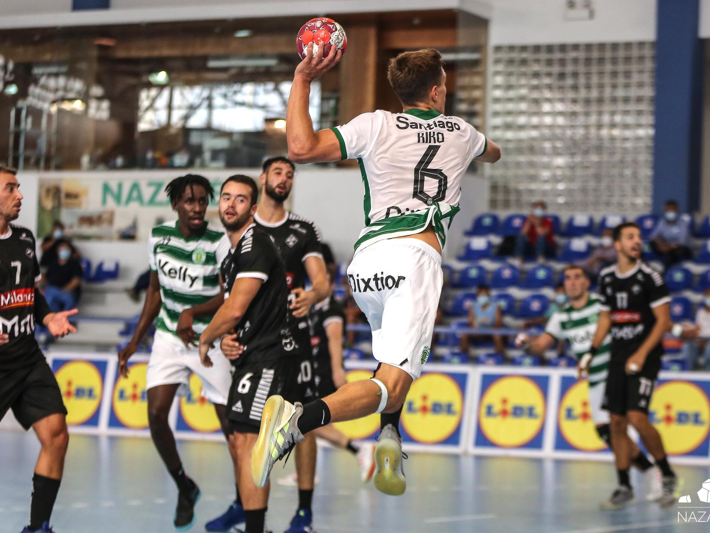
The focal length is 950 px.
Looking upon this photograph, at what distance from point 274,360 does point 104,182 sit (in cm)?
1329

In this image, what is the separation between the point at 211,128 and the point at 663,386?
971cm

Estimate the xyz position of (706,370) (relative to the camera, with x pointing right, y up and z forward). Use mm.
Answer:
(4413, -1308, 11959)

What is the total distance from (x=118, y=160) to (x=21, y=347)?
515 inches

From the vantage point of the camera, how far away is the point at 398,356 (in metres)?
4.28

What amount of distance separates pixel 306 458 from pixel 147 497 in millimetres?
1930

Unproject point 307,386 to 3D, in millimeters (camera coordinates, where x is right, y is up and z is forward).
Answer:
(-287, -724, 5717)

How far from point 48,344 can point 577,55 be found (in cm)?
1080

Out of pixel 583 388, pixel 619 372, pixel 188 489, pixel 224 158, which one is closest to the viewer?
pixel 188 489

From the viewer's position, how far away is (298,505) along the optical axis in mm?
6751

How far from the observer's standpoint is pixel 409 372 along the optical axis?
430cm

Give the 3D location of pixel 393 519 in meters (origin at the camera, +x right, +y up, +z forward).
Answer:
(0.28, -1.80, 6.78)

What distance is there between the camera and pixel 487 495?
7966 millimetres

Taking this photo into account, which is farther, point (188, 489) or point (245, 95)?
point (245, 95)

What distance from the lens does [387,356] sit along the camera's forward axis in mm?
4290

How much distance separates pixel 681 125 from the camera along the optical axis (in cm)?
1699

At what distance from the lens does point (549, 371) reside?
10988 millimetres

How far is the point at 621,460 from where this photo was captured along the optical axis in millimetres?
7666

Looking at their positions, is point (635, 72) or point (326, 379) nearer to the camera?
point (326, 379)

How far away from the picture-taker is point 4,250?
5.13 meters

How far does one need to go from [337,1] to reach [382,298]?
45.0ft

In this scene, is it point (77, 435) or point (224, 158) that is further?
point (224, 158)

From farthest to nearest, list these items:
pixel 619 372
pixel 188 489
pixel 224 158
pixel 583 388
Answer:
1. pixel 224 158
2. pixel 583 388
3. pixel 619 372
4. pixel 188 489
